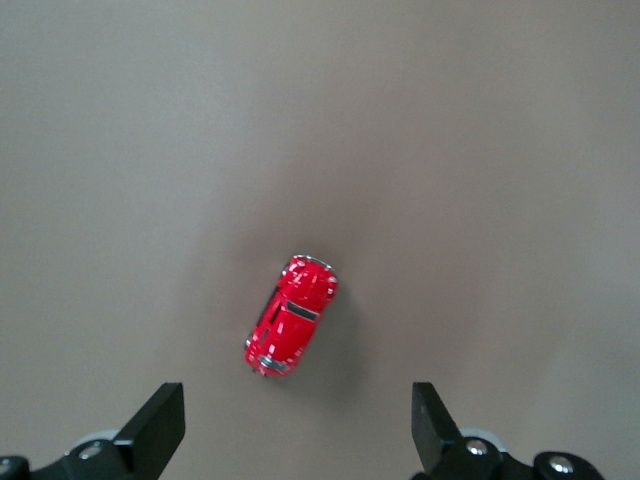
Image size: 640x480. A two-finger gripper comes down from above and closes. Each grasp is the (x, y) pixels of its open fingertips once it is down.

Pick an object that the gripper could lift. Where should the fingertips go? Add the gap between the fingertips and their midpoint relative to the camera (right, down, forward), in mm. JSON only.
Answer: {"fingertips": [[255, 295], [319, 328]], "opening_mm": 62, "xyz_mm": [-30, 57, 326]}

